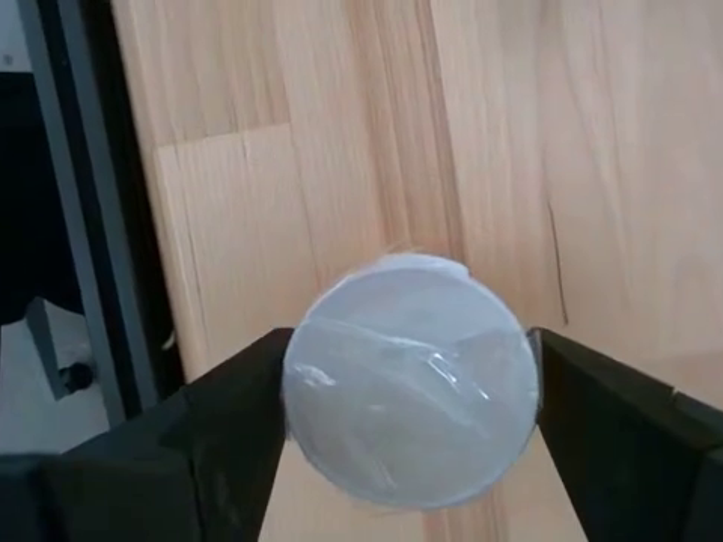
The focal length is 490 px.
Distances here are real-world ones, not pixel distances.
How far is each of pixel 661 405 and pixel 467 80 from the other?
10.8cm

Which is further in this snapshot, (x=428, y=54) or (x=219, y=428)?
(x=428, y=54)

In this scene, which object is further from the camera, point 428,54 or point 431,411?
point 428,54

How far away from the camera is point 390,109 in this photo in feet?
0.49

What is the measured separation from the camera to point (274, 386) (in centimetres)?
8.8

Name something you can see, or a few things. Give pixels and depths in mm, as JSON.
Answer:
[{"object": "held bottle", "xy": [411, 384], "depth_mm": 87}]

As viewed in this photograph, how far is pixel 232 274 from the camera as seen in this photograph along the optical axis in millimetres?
160

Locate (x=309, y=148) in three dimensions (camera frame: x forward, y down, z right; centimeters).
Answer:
(15.3, -3.8, -1.6)

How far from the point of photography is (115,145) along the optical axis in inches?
6.25

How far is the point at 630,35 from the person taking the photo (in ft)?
0.45

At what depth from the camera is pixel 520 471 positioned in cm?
15.4

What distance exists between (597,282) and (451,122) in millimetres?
66

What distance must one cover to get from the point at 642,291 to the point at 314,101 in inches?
4.56

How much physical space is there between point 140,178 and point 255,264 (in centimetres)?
4.8

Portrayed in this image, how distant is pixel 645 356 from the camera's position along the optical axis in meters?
0.15

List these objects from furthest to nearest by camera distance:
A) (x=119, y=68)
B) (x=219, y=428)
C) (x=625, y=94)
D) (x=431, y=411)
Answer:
1. (x=119, y=68)
2. (x=625, y=94)
3. (x=431, y=411)
4. (x=219, y=428)

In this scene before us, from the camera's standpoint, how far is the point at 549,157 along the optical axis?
0.14 metres

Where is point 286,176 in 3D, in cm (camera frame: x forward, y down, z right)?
(15.4, -3.0, -2.3)
